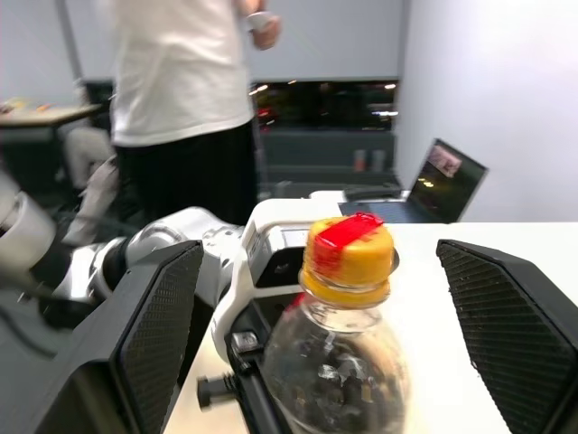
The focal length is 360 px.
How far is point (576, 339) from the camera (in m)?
0.060
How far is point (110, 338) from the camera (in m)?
0.061
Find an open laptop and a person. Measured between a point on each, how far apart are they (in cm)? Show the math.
Open laptop: at (442, 181), depth ≈ 99.3 cm
Person: at (181, 100), depth ≈ 87.5 cm
Offset in the image plane ≈ 72.0 cm
Depth offset = 99.3 - 87.5 = 11.8 cm
Distance = √(offset in the image plane² + depth offset²) = √(72.0² + 11.8²) = 73.0 cm
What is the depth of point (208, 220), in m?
0.320
